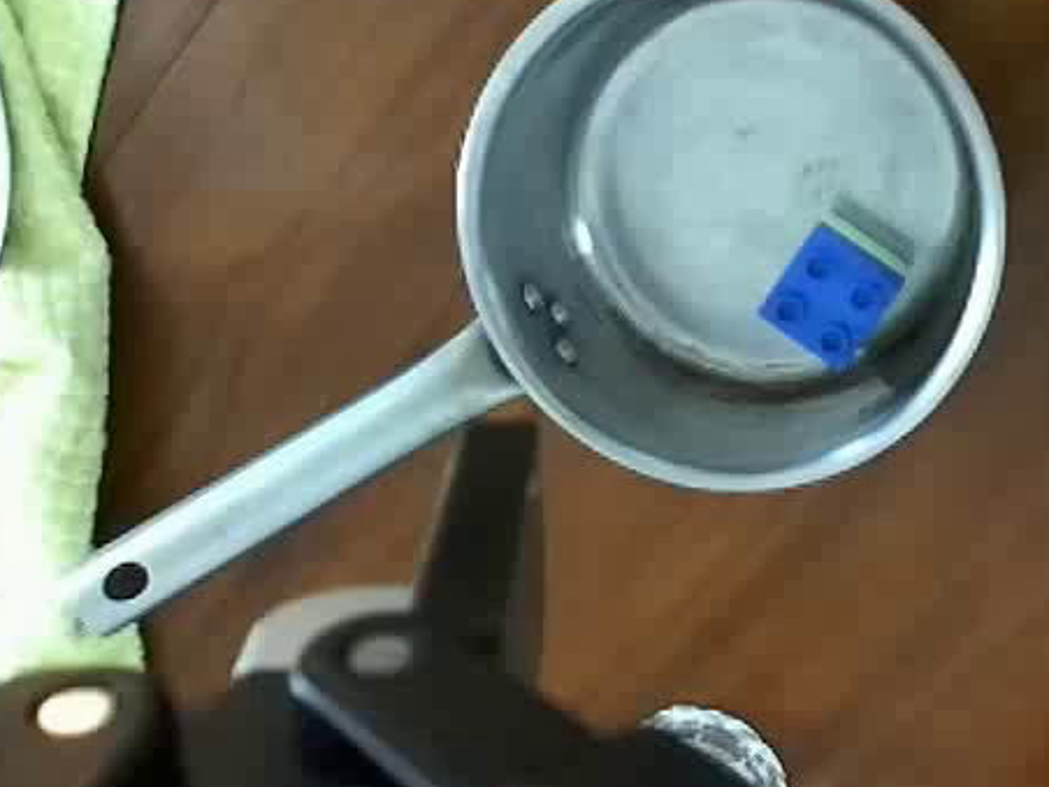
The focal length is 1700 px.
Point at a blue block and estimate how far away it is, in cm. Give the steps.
Location: (832, 298)
Edge pixels: (800, 344), (864, 247)
Size in the image = √((864 − 800)² + (344 − 247)²) = 116 px
Physical size ≈ 3.4 cm
Depth = focal length × physical size / size in the image = 1700 × 3.4 / 116 = 49.8 cm
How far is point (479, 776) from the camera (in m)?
0.098
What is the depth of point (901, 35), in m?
0.458
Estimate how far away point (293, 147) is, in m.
0.576
